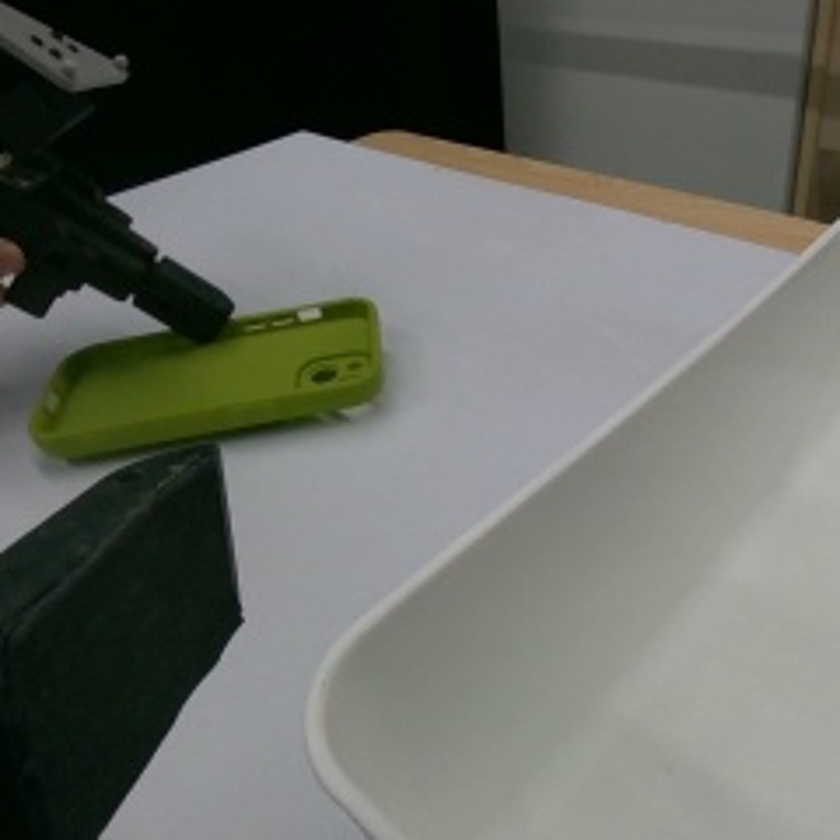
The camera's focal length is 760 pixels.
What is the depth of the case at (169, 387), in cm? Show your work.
Real size ≈ 15.2 cm
Opposite edges: (33, 411), (378, 351)
Size in pixels = √((378 − 33)² + (411 − 351)²) = 350 px
Distance = focal length × real size ÷ size in pixels = 760 × 15.2 ÷ 350 = 33.0 cm
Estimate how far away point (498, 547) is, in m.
0.15
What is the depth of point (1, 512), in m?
0.30
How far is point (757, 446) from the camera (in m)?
0.25
